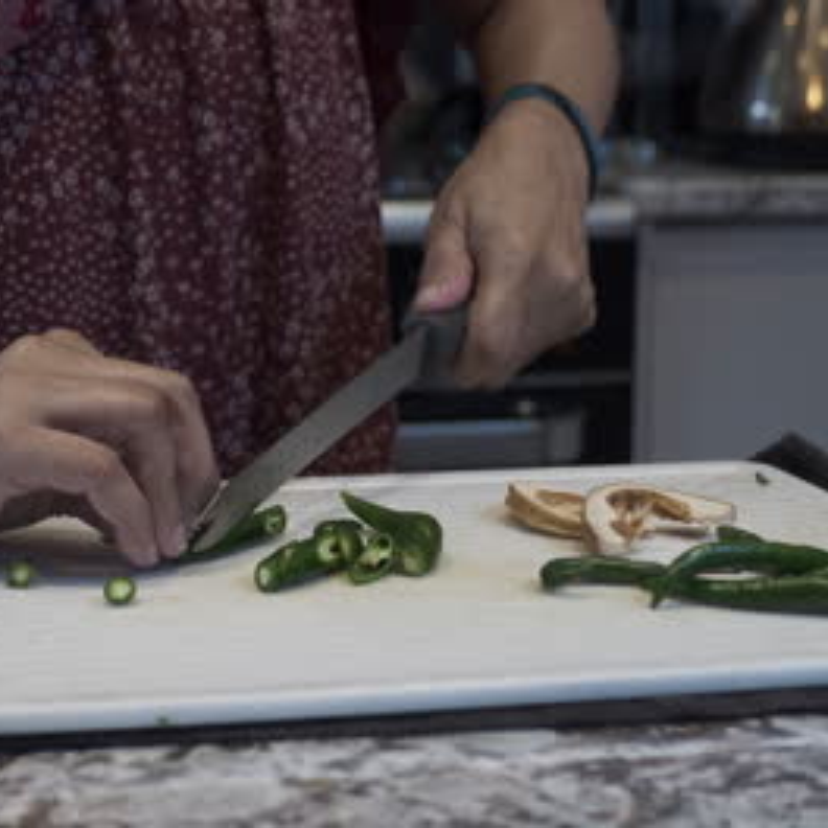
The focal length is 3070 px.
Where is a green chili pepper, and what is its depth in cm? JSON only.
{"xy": [801, 594], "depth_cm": 111.1}
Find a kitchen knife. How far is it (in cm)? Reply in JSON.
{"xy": [337, 418], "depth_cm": 125.3}
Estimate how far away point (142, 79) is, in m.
1.36
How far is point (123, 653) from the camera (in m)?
1.07
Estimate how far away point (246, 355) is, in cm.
142.5
